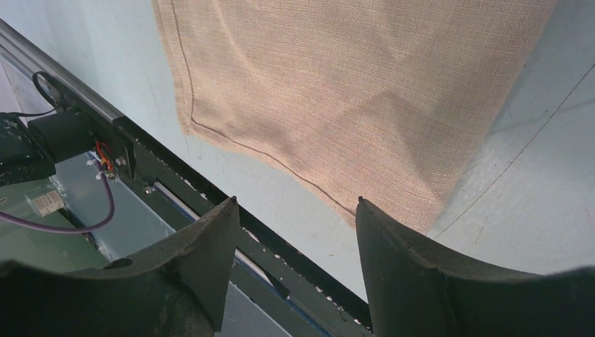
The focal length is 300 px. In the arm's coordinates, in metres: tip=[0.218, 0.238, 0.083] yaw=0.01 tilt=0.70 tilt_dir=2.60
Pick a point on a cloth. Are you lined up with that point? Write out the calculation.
Cloth: pixel (350, 89)
Where the gripper would land if lowered vertically: (358, 150)
Gap right in the image ≈ -0.009 m
Gap up in the image ≈ 0.038 m
Image right, in the arm's axes = (cos(yaw), sin(yaw)) = (cos(0.01), sin(0.01)) = (1.000, 0.010)
Image up, in the arm's axes = (-sin(yaw), cos(yaw)) = (-0.010, 1.000)
Move = gap right × image right + gap up × image up = -0.009 × (1.000, 0.010) + 0.038 × (-0.010, 1.000) = (-0.009, 0.038) m
New position = tip + move = (0.218, 0.238) + (-0.009, 0.038) = (0.209, 0.276) m
Length of the move = √((-0.009)² + 0.038²) = 0.039 m
Lined up (within 0.02 m)? 0.039 ≥ 0.02, so no
